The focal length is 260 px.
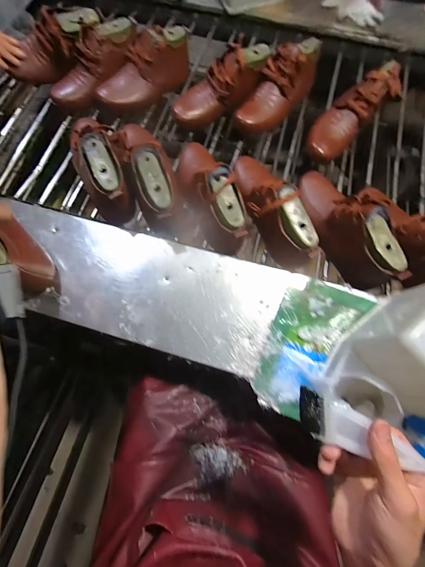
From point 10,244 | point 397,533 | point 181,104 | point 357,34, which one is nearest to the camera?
point 397,533

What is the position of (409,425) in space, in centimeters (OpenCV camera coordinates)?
(31.7, 22.9, 41.1)

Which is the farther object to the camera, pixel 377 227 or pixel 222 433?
pixel 222 433

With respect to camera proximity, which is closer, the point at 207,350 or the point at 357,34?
the point at 207,350

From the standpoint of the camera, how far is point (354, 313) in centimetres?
45.7

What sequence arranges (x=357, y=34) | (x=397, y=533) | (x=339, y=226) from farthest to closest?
(x=357, y=34) > (x=339, y=226) > (x=397, y=533)

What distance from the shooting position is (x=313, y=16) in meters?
0.79

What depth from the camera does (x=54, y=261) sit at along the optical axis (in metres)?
0.51

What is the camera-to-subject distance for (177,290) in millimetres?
485

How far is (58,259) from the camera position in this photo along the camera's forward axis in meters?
0.51

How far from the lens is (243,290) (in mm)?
481

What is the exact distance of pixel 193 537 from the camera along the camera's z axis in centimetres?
36.2

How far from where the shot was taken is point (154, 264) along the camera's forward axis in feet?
1.66

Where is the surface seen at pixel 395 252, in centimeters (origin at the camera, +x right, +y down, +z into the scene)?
(30.7, -5.2, 42.9)

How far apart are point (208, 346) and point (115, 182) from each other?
34.8 cm

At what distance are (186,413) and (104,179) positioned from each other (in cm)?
47.1

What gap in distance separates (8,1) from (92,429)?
57.72 inches

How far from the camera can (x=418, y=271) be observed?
17.98 inches

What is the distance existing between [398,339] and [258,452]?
35.4cm

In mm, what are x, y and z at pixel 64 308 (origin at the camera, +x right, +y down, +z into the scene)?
(-275, 46, 476)

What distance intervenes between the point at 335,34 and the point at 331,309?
2.889ft
